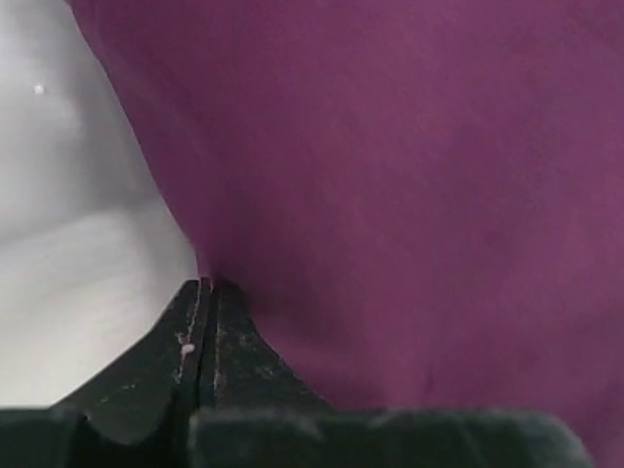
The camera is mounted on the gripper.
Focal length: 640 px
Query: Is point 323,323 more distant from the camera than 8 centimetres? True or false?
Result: True
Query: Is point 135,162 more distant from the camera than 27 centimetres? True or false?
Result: False
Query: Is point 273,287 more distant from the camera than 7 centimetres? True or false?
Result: True
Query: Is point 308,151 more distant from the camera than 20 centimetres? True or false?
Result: False
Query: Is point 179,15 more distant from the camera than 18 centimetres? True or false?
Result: False
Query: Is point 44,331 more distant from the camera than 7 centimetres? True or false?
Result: True
